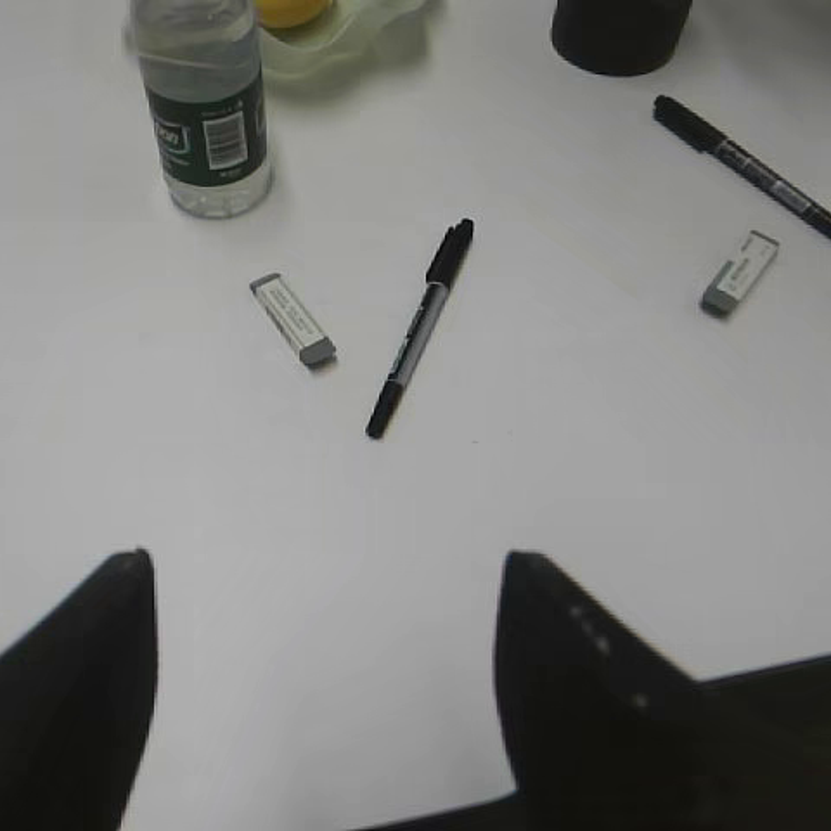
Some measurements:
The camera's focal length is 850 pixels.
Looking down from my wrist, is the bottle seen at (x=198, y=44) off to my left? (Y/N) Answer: Y
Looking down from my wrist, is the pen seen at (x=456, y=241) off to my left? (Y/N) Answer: N
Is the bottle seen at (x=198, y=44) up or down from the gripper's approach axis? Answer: up
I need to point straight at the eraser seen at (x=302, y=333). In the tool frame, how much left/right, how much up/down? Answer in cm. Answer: 0.6 cm to the left, 5.1 cm down
